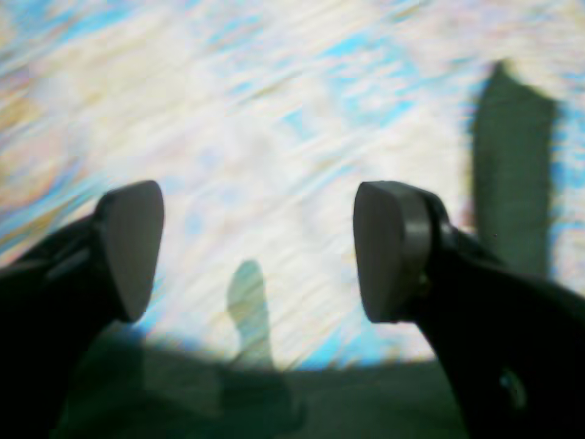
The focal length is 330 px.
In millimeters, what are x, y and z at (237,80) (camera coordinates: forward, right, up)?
(256, -43, 108)

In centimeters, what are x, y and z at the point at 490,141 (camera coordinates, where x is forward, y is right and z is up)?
(33.7, 19.3, 7.6)

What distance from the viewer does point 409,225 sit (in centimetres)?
7.5

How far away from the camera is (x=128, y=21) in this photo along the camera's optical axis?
0.236 metres

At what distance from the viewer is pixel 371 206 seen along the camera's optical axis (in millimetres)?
93

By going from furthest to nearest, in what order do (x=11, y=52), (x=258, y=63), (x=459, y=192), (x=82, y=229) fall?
(x=459, y=192) → (x=258, y=63) → (x=11, y=52) → (x=82, y=229)

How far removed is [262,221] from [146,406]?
133 millimetres

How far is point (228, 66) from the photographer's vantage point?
0.840ft

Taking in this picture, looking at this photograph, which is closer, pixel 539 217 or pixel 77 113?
pixel 77 113

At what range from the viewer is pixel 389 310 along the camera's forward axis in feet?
0.280

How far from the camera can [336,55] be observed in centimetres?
29.5

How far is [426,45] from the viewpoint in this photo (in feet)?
1.109

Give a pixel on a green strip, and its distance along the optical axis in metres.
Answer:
(513, 171), 0.338 metres

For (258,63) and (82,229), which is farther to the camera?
(258,63)

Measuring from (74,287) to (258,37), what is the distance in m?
0.264

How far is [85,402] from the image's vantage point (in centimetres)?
17.2

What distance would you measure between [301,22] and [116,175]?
20.6 cm
